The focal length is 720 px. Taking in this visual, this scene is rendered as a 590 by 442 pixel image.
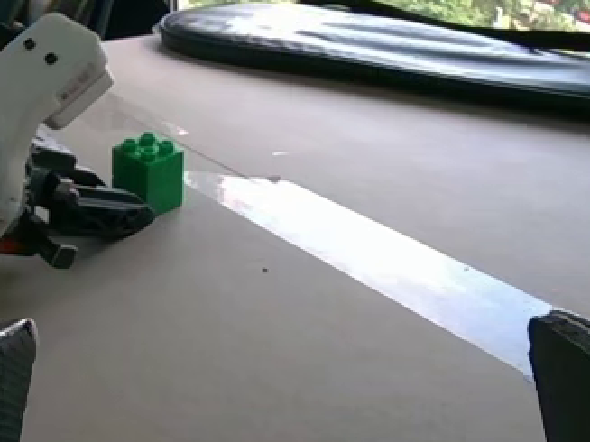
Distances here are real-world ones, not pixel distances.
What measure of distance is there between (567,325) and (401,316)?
0.759 ft

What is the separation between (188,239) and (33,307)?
97 millimetres

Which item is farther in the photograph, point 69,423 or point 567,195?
point 567,195

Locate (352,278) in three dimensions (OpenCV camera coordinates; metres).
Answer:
(0.027, 0.029, 0.354)

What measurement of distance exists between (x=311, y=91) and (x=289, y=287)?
0.34m

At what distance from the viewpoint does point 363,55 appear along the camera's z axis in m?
0.68

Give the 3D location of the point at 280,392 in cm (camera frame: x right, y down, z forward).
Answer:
(-0.6, 6.6, 27.4)

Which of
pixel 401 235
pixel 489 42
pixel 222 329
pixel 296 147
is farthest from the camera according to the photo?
pixel 489 42

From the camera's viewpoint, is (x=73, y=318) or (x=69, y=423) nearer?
(x=69, y=423)

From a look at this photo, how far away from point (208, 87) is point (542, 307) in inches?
16.40

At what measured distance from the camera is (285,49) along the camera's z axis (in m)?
0.71

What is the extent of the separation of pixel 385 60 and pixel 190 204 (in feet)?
1.04

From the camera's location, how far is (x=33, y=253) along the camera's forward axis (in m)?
0.35

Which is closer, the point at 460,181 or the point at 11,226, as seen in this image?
the point at 11,226

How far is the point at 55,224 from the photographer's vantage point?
1.197 feet

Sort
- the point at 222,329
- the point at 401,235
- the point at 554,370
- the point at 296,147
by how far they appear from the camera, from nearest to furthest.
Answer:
the point at 554,370 → the point at 222,329 → the point at 401,235 → the point at 296,147

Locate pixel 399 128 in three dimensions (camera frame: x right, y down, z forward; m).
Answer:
(0.078, -0.069, 0.558)

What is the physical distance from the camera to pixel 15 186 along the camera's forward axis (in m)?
0.32

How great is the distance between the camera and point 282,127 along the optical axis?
55.8 cm

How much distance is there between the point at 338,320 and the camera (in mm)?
320

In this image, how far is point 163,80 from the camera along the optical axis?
2.243ft

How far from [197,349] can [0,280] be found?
0.12 metres

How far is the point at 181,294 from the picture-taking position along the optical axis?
33.7 centimetres
